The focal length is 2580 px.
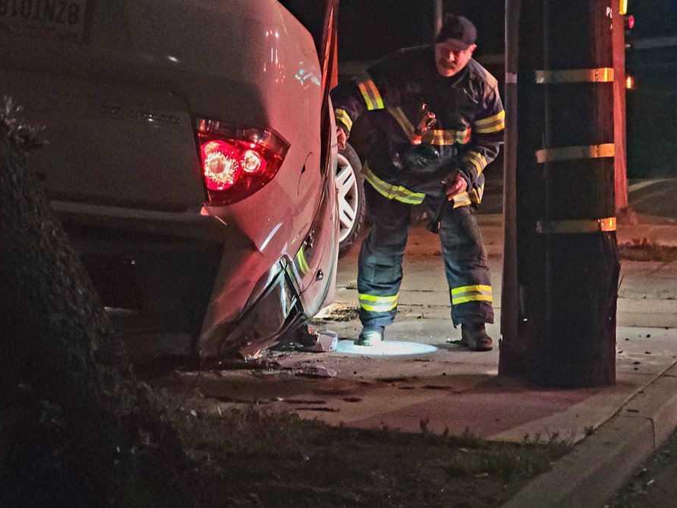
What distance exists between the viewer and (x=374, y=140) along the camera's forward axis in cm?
1449

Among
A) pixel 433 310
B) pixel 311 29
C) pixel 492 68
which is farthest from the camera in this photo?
pixel 492 68

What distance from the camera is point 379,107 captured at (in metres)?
14.1

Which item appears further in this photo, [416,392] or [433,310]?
[433,310]

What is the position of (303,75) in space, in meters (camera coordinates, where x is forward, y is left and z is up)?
(10.64, 0.14, 0.74)

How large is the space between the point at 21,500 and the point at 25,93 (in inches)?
109

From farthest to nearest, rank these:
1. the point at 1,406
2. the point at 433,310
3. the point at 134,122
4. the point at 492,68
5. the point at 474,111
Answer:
the point at 492,68 > the point at 433,310 > the point at 474,111 > the point at 134,122 > the point at 1,406

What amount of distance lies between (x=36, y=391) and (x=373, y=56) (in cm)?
5453

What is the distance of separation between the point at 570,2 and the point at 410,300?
265 inches

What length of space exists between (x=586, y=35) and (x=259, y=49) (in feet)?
7.95

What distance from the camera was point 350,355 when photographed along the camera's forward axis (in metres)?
14.1

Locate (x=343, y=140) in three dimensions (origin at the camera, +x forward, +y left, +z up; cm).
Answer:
(1385, -3, 61)

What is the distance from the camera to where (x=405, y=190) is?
565 inches

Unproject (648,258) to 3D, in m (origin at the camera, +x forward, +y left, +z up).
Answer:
(23.19, -2.78, -0.04)

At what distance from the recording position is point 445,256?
48.1 feet

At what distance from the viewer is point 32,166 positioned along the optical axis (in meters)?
9.84

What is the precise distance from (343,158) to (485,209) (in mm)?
18153

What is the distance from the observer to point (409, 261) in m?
23.0

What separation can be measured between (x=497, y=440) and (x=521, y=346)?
2.59 metres

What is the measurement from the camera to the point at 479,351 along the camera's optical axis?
14419mm

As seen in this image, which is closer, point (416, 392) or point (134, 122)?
point (134, 122)

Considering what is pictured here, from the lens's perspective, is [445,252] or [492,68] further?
[492,68]

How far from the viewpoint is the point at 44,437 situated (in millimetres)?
7097
